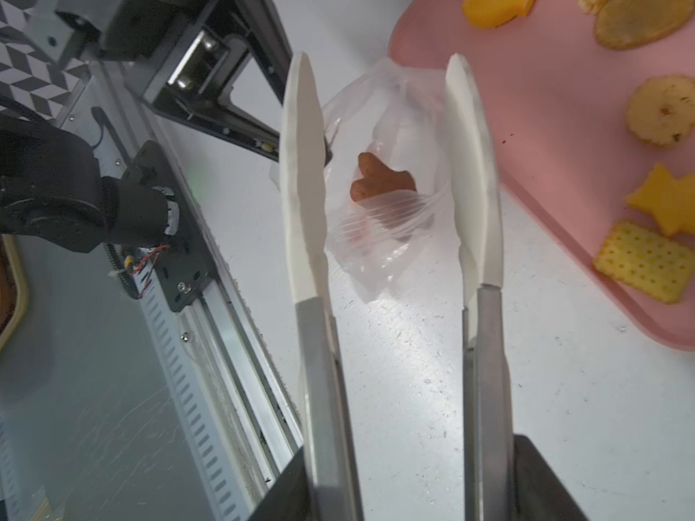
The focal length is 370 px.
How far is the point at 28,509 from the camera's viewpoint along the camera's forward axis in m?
0.502

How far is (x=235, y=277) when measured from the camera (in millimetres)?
370

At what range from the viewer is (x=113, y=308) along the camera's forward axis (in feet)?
1.513

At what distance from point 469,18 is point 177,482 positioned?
18.26 inches

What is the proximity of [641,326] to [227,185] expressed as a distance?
14.34 inches

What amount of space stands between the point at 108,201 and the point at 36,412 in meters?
0.326

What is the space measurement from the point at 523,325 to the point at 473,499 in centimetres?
18.9

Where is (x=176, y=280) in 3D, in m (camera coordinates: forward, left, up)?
(0.396, 0.172, -0.019)

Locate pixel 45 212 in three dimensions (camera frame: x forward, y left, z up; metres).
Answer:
(0.323, 0.242, 0.037)

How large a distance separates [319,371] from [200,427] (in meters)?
0.344

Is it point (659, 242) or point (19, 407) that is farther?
point (19, 407)

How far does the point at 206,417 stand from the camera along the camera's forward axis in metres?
0.371

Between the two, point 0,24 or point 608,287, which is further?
point 0,24

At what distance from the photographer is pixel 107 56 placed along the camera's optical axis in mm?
164

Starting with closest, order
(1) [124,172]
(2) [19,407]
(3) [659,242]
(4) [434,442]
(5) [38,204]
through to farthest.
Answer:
1. (3) [659,242]
2. (4) [434,442]
3. (5) [38,204]
4. (1) [124,172]
5. (2) [19,407]

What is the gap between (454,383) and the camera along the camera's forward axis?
255 millimetres

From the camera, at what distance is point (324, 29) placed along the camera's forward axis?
34.5 cm

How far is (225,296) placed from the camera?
375mm

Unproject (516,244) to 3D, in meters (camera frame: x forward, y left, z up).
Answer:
(0.240, -0.117, 0.010)

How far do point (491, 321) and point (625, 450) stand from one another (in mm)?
200

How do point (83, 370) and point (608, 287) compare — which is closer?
point (608, 287)

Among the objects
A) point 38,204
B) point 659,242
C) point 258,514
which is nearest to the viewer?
point 258,514

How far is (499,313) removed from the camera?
7.9cm
